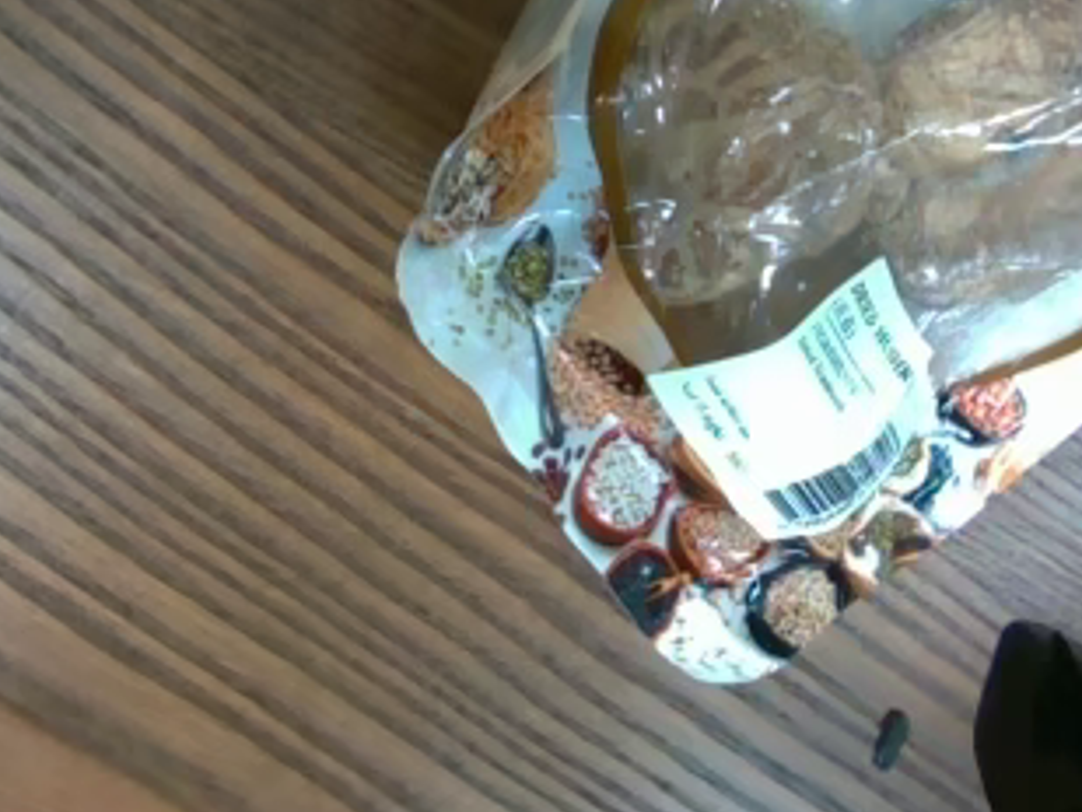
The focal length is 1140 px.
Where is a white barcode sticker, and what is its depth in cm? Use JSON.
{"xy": [800, 418], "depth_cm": 16.9}
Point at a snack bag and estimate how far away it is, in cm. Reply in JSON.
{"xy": [985, 57], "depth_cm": 14.9}
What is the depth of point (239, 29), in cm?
17.8
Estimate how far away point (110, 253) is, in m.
0.19
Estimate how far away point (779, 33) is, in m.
0.15
